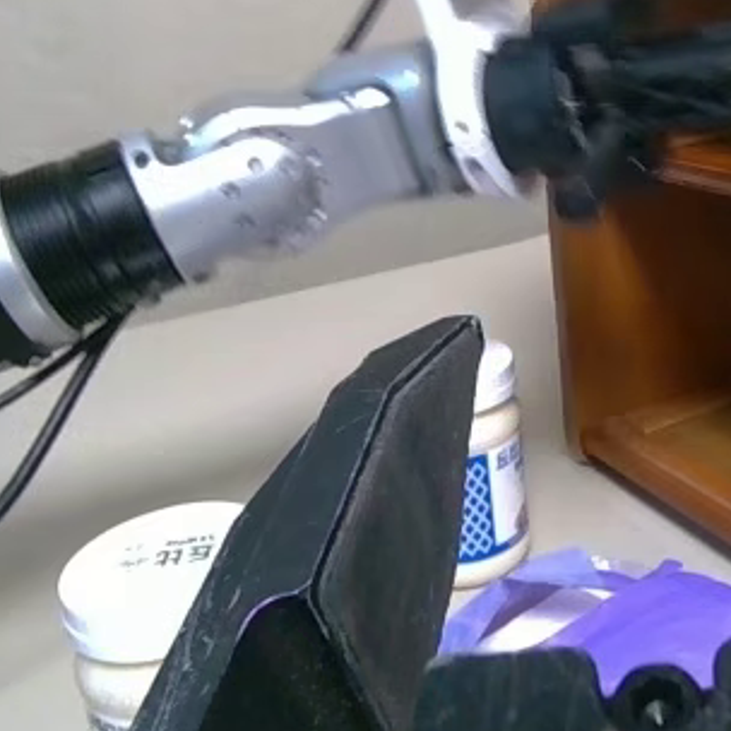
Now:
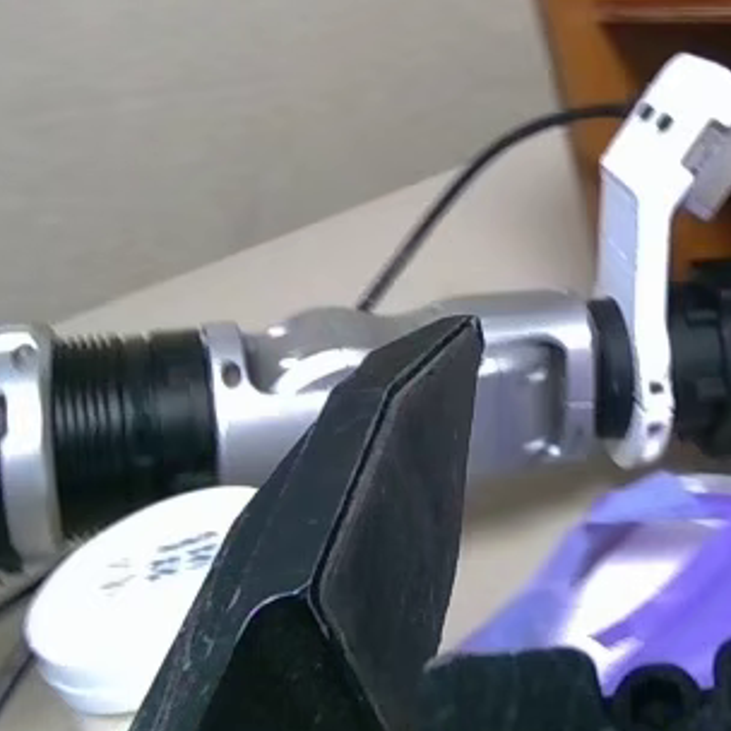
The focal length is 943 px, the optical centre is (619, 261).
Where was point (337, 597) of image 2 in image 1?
on the gripper
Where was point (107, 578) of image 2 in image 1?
[128, 558]
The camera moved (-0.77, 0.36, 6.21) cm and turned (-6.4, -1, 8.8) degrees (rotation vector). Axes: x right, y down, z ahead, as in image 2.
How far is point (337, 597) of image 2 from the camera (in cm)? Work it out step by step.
Match in image 1: it moves with the camera, so can't triangulate
Depth ≈ 6.9 cm
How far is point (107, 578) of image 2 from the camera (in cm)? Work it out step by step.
Match in image 1: (128, 558)
Lens distortion: too large to triangulate
Depth ≈ 18.6 cm
